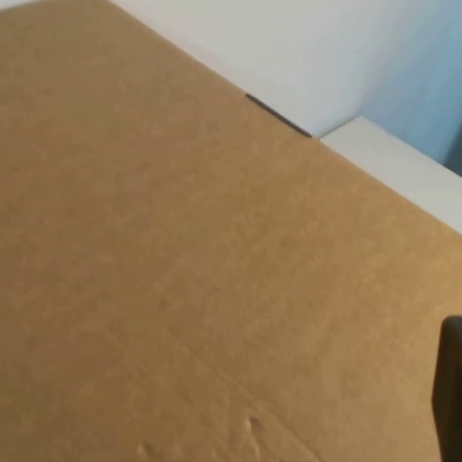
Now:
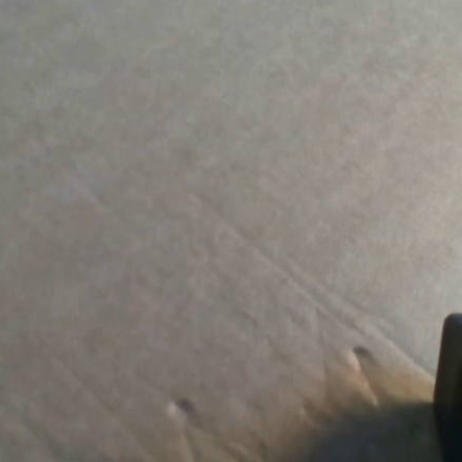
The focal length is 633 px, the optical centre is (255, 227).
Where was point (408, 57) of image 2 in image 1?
[309, 236]
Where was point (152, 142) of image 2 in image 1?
[142, 295]
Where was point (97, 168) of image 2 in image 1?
[108, 311]
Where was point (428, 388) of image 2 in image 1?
[290, 443]
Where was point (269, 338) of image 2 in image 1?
[199, 412]
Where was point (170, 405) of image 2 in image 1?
[139, 447]
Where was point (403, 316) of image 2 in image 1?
[281, 400]
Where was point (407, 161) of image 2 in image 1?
[298, 305]
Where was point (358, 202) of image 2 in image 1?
[263, 331]
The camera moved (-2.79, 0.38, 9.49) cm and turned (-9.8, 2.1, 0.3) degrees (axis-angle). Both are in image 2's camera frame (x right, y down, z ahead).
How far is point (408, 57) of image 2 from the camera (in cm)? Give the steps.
Match in image 1: (309, 236)
Lens distortion: small
With the camera's turn undone = (309, 236) rotated by (9.8, -2.1, -0.3) degrees = (286, 127)
Disparity in x = 286 - 408 = -122 px
Pixels from centre = 286 - 255 = 31 px
Depth = (focal length * move right - pixels from centre * move ahead) / disparity = (633 * (-2.79) - 31 * 9.49) / (-122) = (-1766.07 - 294.19) / (-122) = -2060.26 / (-122) = 16.9 cm
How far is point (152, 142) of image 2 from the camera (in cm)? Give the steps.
Match in image 1: (142, 295)
Lens distortion: small
With the camera's turn undone = (142, 295) rotated by (9.8, -2.1, -0.3) degrees = (118, 187)
Disparity in y = 187 - 142 = 45 px
Pixels from centre = 187 - 227 = -40 px
Depth = (focal length * move down - pixels from centre * move ahead) / disparity = (633 * 0.38 - (-40) * 9.49) / 45 = (240.54 - (-379.6)) / 45 = 620.14 / 45 = 13.8 cm
